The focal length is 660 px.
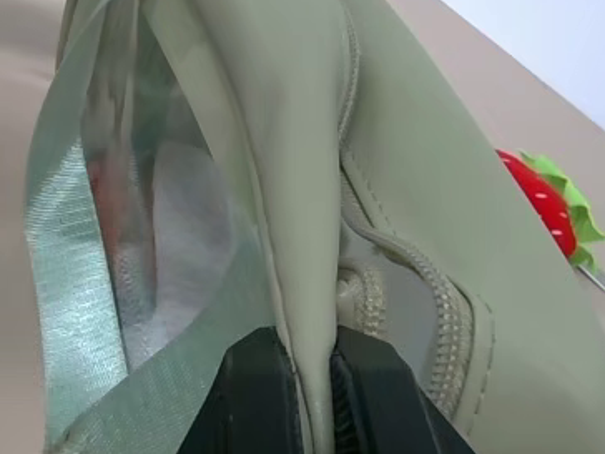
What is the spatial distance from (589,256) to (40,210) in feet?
1.22

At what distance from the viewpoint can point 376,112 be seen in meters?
0.13

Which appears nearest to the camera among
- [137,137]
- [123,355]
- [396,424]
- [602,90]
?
[396,424]

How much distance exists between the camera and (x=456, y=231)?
11.5 cm

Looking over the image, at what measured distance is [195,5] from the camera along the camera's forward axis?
143mm

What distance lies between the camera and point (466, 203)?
0.395 ft

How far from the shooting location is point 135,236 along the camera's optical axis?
172 millimetres

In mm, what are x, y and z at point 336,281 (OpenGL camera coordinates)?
(5, -9, -103)

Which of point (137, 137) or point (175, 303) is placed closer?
point (175, 303)

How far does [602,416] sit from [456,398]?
2.4cm

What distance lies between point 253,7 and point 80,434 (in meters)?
0.09

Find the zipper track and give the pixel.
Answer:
(446, 298)

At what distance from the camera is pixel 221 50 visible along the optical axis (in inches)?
5.15

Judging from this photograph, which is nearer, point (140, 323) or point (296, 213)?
point (296, 213)

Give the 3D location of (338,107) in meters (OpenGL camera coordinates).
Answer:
(0.006, 0.022, -0.125)

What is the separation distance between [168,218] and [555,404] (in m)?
0.10

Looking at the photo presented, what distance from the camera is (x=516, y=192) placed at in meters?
0.13

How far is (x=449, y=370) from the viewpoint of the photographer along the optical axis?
9.3 centimetres
